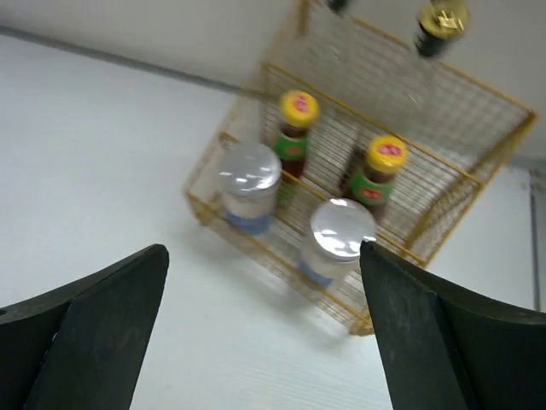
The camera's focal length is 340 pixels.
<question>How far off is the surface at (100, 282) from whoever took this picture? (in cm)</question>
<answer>10.0 cm</answer>
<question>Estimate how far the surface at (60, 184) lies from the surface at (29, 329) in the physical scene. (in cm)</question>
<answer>52.4 cm</answer>
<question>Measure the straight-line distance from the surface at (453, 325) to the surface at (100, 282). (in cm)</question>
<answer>9.5 cm</answer>
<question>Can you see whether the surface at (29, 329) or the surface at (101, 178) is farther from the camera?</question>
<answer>The surface at (101, 178)</answer>
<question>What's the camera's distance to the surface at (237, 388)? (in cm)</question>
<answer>40.4 cm</answer>
